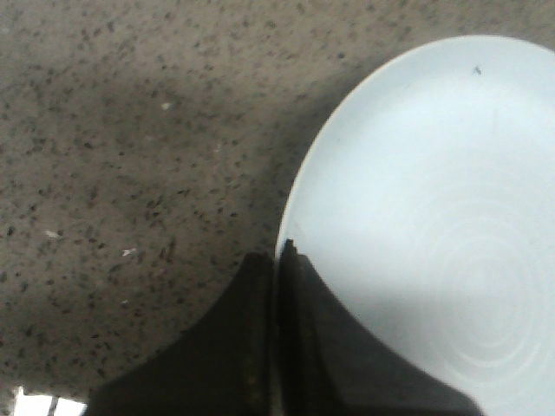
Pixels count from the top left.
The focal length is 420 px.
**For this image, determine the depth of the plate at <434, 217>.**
about 166 millimetres

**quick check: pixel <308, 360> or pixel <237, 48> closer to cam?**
pixel <308, 360>

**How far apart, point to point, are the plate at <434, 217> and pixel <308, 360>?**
about 110 millimetres

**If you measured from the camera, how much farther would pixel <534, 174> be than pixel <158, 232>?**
about 34 millimetres

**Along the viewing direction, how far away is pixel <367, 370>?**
about 67 millimetres

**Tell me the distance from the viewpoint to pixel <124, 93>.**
about 153 millimetres

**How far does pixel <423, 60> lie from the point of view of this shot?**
about 162 millimetres

